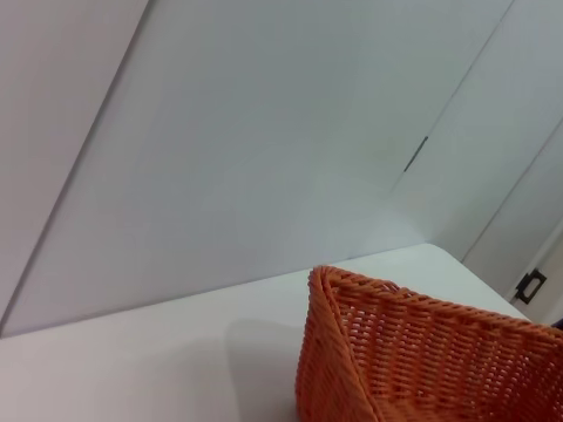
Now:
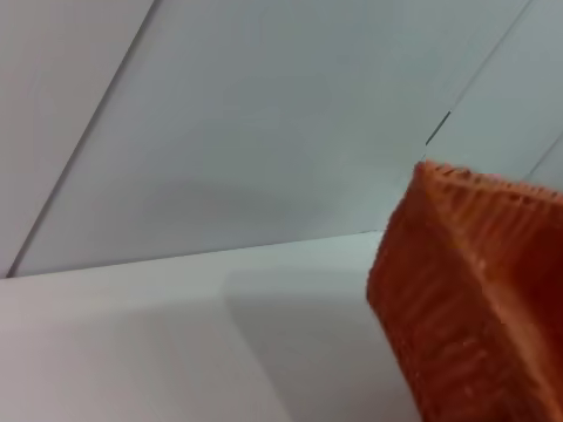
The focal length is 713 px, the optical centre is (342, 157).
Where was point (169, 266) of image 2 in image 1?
[157, 310]
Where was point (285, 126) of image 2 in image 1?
[264, 164]
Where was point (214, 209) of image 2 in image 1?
[198, 250]
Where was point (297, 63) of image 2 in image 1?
[270, 105]
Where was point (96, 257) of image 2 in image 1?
[84, 307]
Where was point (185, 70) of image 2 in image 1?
[159, 122]
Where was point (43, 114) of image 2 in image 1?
[21, 177]
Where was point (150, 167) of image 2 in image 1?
[131, 216]
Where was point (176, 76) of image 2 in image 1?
[150, 129]
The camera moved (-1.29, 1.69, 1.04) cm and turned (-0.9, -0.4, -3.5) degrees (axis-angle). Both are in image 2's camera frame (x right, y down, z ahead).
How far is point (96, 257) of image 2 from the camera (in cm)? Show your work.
In image 1: (84, 307)
Lens distortion: small
With the camera's turn undone = (84, 307) rotated by (0.9, 0.4, 3.5) degrees = (82, 279)
Shift in y = 279 - 257 = 22 px
Pixels from centre = 279 - 157 = 122 px
Depth = (focal length · move down - pixels from centre · move ahead) / shift = (713 · 1.69 - 122 · 1.04) / 22 = (1204.97 - 126.88) / 22 = 1078.09 / 22 = 49.0 cm
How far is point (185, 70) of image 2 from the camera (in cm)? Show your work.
In image 1: (159, 122)
Lens distortion: small
With the camera's turn undone = (159, 122) rotated by (0.9, 0.4, 3.5) degrees = (167, 100)
Shift in y = 100 - 70 = 30 px
Pixels from centre = 100 - 157 = -57 px
Depth = (focal length · move down - pixels from centre · move ahead) / shift = (713 · 1.69 - (-57) · 1.04) / 30 = (1204.97 - (-59.28)) / 30 = 1264.25 / 30 = 42.1 cm
